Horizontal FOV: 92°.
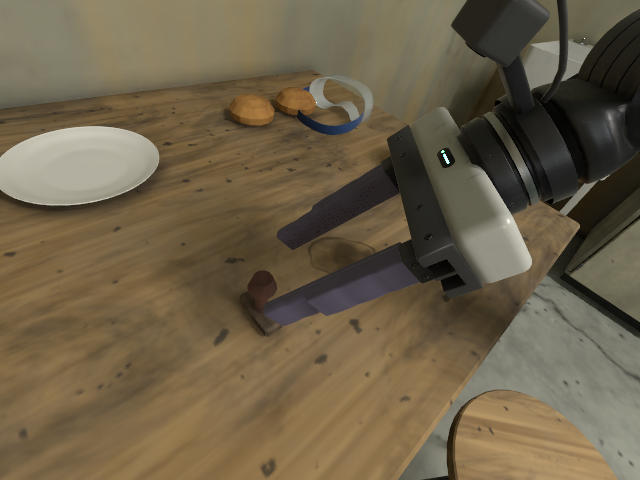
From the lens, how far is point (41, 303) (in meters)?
0.316

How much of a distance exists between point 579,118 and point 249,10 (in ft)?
2.590

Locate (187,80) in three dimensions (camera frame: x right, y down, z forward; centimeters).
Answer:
(-30.9, -37.2, 71.5)

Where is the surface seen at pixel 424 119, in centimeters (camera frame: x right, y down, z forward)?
(7.8, -8.9, 22.7)

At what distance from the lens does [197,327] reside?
32.5cm

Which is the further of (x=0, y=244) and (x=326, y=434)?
(x=0, y=244)

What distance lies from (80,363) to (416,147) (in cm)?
34.8

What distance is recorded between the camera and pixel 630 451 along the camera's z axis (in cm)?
104.9

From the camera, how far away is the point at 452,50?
1396 mm

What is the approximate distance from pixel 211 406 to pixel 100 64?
2.182 ft

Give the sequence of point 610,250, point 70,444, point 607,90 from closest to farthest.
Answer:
point 607,90, point 70,444, point 610,250

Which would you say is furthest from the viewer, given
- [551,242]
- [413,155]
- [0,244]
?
[551,242]

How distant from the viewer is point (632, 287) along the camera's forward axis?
1.314 m

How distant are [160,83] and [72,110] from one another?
7.40 inches

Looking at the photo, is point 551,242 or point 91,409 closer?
point 91,409

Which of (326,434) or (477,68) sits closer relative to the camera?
(326,434)

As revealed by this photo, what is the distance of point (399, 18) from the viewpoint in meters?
1.046

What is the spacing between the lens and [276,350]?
1.058 feet

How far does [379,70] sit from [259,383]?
1.182 meters

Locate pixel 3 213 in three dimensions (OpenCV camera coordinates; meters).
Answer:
(-0.397, -0.033, 0.384)

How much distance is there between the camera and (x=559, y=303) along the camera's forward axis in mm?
1469

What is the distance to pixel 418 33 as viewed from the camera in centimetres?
116.2

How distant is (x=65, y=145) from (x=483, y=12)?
0.590 meters
